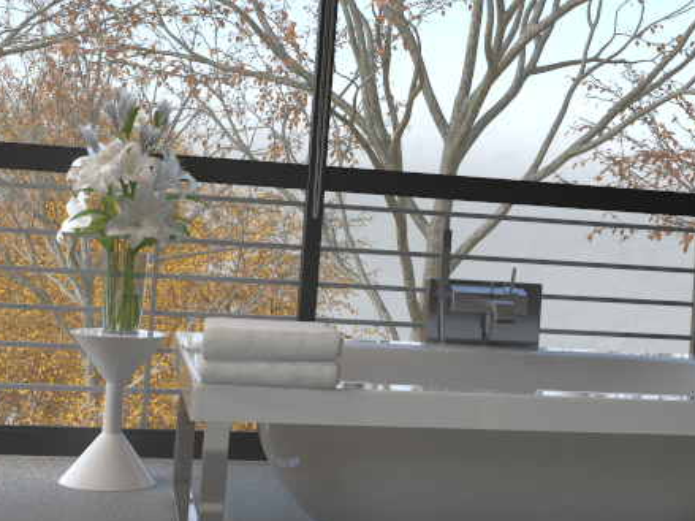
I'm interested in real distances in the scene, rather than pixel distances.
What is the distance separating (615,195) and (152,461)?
6.48 feet

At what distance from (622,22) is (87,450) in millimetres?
3827

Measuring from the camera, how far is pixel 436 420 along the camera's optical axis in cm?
333

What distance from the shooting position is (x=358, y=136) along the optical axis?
16779mm

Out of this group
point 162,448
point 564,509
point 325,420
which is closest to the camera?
point 325,420

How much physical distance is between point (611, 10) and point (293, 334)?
4.42 m

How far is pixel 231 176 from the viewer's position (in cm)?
514

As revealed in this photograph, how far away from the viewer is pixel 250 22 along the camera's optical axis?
18.4m

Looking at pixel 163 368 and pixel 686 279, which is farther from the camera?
pixel 163 368

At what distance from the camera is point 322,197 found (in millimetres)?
5178

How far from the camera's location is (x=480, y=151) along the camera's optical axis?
6921 mm

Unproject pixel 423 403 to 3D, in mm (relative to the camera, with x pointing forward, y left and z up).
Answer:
(3325, -180, -332)

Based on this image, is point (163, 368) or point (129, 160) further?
point (163, 368)

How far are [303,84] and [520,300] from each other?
13988 millimetres

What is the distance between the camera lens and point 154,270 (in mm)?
8526

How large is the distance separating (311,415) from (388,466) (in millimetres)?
388

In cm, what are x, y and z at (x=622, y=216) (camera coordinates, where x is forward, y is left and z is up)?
(698, -138, 22)

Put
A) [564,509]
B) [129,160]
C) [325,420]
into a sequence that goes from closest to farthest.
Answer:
[325,420]
[564,509]
[129,160]

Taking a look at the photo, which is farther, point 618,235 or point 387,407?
point 618,235

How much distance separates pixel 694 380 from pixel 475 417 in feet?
4.72

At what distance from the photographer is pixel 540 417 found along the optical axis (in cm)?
337

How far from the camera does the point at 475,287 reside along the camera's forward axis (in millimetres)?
4721

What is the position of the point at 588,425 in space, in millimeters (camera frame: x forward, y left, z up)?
(3389, -581, -397)
